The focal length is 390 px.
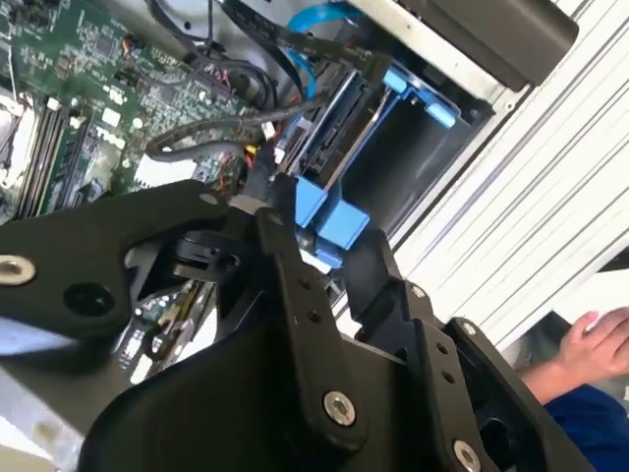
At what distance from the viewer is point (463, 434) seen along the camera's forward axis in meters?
0.073

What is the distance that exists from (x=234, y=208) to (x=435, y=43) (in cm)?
12.2

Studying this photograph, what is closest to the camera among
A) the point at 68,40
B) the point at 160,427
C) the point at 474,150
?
the point at 160,427

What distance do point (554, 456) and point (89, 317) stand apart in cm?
9.6

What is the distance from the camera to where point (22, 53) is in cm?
31.5

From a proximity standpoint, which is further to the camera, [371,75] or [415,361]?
[371,75]

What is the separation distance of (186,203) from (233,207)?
1.9 cm

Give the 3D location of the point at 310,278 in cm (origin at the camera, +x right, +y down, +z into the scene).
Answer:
(-0.1, 1.1, 9.4)

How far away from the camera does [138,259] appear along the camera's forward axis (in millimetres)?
87

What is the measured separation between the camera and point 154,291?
10.6 centimetres

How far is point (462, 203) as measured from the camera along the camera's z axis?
1.276 ft

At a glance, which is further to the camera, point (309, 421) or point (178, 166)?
point (178, 166)

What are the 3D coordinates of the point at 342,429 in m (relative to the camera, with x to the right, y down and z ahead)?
(0.005, 0.031, 0.062)

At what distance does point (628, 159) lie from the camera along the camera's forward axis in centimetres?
35.9

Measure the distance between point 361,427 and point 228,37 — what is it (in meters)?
0.321

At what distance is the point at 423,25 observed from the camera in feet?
0.551

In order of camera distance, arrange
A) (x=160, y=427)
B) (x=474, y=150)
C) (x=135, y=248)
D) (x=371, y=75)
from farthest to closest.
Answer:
1. (x=474, y=150)
2. (x=371, y=75)
3. (x=135, y=248)
4. (x=160, y=427)

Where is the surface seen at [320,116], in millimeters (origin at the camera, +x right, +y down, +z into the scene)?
(5, -69, 229)

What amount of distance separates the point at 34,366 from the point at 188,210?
0.047 meters

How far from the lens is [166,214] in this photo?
93 mm

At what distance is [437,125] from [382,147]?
78 mm

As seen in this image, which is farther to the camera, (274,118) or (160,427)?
(274,118)

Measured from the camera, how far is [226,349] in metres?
0.075
